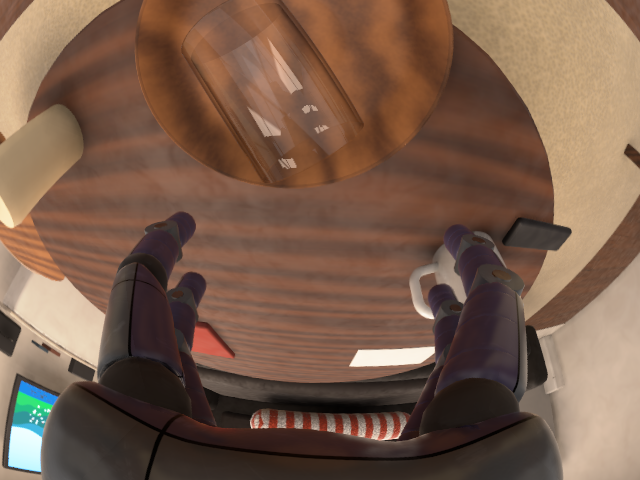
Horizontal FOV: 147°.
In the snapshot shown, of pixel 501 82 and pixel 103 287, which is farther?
pixel 103 287

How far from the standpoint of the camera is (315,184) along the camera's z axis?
16.1 cm

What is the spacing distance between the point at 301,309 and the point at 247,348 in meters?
0.288

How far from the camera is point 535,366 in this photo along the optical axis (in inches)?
36.60

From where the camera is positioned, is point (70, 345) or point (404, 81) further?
point (70, 345)

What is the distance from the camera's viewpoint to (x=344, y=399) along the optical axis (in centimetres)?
111.5

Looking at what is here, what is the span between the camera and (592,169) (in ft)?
1.823

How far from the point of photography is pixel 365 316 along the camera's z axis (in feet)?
1.303

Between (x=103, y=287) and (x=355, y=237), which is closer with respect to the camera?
(x=355, y=237)

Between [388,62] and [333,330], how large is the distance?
426mm

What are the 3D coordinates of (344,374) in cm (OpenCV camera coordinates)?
(8.1, 44.3, 73.9)

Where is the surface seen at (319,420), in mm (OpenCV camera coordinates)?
(-2, 842, 953)

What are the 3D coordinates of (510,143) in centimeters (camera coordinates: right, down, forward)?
(16.8, -8.5, 16.3)

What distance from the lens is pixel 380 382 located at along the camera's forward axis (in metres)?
0.999

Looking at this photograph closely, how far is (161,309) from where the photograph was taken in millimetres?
60

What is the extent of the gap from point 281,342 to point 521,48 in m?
0.965

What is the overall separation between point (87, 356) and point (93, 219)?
269.1 centimetres

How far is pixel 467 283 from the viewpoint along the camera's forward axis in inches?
3.59

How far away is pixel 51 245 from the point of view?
30.6 cm

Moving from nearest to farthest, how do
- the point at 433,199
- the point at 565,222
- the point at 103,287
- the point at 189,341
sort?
1. the point at 189,341
2. the point at 433,199
3. the point at 103,287
4. the point at 565,222

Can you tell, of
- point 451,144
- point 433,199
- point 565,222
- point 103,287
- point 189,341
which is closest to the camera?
point 189,341

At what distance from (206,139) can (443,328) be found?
0.189 m

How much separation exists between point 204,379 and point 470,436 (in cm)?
131.3
